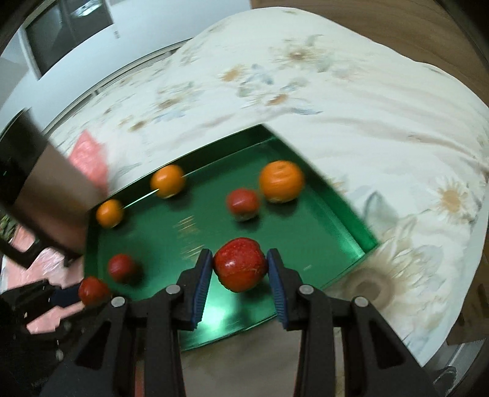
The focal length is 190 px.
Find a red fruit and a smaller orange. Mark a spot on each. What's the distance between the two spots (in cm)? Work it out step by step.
Red fruit: pixel (240, 262), depth ≈ 10.6 cm
Smaller orange: pixel (168, 180), depth ≈ 21.7 cm
Gap across the image ≈ 10.8 cm
Depth gap = 21.7 - 10.6 = 11.1 cm
Total distance = √(gap across the image² + depth gap²) = √(10.8² + 11.1²) = 15.5 cm
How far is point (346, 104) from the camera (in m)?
0.273
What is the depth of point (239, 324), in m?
0.140
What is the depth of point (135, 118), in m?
0.420
